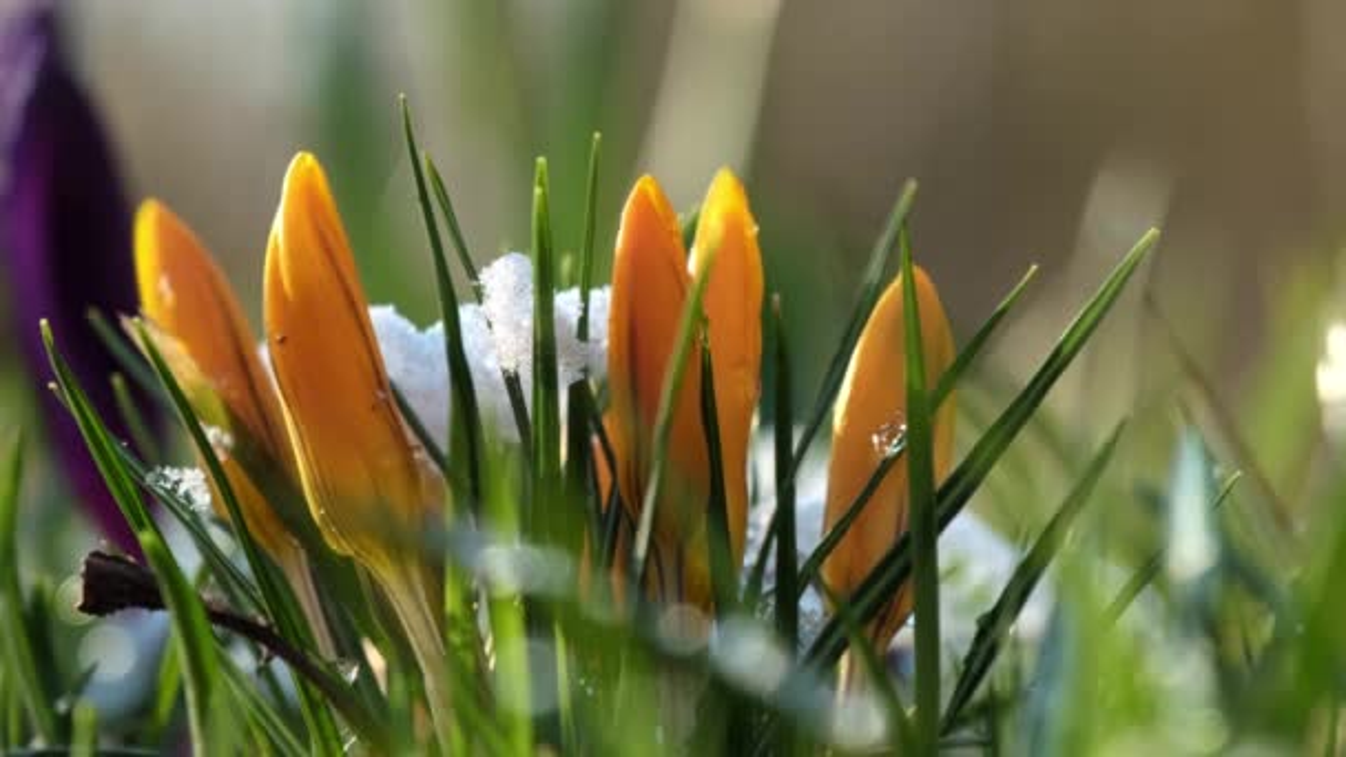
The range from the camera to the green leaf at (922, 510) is seven inches.
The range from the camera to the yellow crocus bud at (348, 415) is eight inches.
